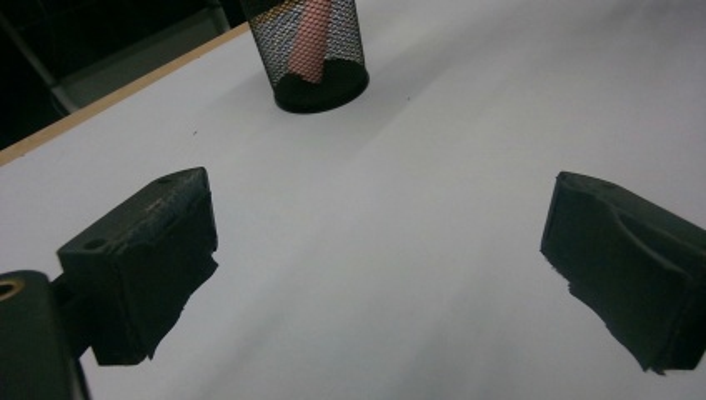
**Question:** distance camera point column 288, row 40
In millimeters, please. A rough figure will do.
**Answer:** 257

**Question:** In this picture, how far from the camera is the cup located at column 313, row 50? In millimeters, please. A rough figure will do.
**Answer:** 263

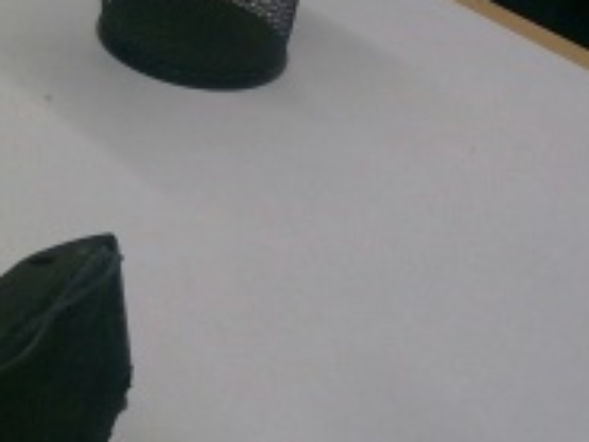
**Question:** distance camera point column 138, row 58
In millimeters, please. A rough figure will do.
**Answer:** 287

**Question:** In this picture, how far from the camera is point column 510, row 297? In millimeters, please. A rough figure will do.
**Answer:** 225

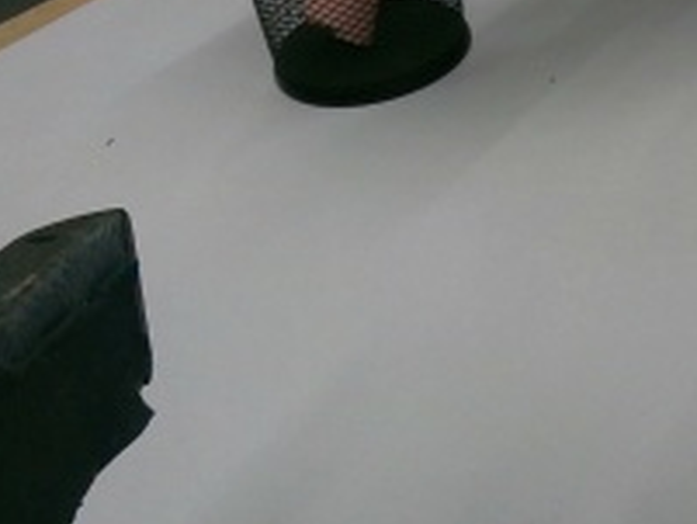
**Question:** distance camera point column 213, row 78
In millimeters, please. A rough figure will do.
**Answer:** 339

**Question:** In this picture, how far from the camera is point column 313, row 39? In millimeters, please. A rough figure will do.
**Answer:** 293

